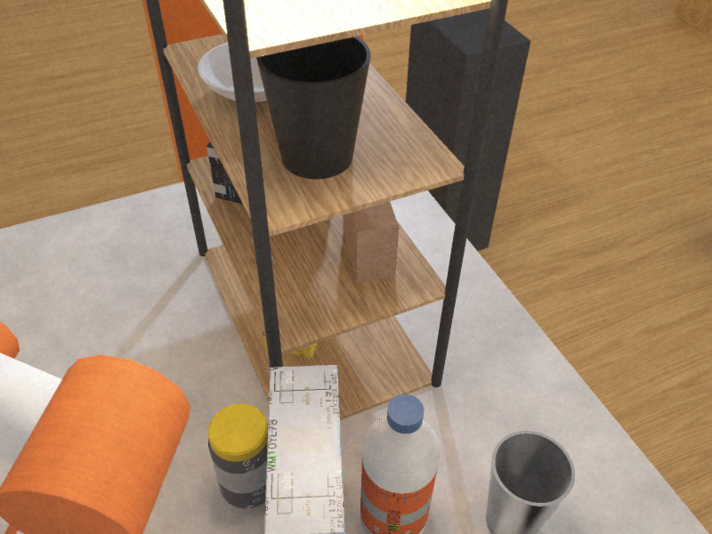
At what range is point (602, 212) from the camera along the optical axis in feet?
7.281

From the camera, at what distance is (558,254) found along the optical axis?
2080 millimetres

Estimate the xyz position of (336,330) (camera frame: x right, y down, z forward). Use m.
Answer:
(-0.019, 0.062, 0.672)

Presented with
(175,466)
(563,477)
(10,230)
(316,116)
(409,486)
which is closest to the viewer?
(316,116)

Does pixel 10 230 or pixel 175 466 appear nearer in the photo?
pixel 175 466

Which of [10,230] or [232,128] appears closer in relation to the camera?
[232,128]

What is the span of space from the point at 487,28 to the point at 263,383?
1.587 feet

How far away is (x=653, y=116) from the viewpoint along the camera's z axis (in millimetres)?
2607

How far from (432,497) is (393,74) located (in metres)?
2.310

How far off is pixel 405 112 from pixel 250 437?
0.339 meters

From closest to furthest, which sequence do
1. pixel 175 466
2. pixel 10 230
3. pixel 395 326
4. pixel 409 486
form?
pixel 409 486
pixel 175 466
pixel 395 326
pixel 10 230

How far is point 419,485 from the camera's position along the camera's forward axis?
23.54 inches

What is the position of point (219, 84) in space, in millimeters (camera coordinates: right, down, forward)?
(-134, -178, 678)

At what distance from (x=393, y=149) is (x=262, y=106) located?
0.462ft

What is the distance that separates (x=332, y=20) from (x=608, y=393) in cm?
150.8

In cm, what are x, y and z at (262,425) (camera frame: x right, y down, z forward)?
(-8.8, 15.0, 65.3)

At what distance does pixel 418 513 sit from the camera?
0.641 metres

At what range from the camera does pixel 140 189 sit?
7.452ft

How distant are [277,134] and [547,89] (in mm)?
2381

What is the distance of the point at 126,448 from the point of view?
14.14 inches

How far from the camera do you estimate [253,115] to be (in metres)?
0.458

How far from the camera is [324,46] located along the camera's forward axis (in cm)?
57.8
